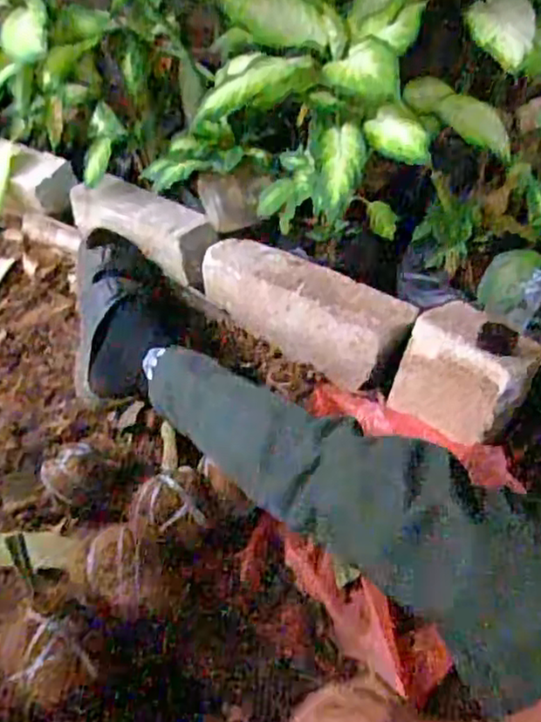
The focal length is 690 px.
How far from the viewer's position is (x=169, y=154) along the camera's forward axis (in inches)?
40.02

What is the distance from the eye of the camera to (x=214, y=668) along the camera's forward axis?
0.684 metres

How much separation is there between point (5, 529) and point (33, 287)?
0.411m

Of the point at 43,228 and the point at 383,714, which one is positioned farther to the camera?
the point at 43,228

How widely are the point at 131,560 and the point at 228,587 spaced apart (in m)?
0.102

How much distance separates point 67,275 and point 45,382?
185mm

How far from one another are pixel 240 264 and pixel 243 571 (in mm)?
416

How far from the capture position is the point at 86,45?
1.005 metres

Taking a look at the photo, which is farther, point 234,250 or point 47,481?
point 234,250

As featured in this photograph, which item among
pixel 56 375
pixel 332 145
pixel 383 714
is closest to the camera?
pixel 383 714

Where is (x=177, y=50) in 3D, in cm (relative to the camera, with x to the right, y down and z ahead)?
(-14.6, -49.1, 106.1)

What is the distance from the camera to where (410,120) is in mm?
764

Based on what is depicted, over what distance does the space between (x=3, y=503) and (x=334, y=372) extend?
0.434 metres

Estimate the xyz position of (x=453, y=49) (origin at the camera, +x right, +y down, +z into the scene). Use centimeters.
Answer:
(22.4, -38.3, 80.6)

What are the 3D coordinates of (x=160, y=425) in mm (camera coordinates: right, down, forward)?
(-136, 78, 877)

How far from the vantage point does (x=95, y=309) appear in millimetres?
947

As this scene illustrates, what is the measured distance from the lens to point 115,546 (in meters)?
0.720

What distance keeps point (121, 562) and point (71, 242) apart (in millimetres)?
579

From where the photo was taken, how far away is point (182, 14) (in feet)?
3.513

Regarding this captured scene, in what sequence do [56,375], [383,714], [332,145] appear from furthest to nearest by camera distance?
[56,375]
[332,145]
[383,714]

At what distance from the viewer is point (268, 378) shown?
3.140 ft

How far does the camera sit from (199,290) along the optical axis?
1.027m
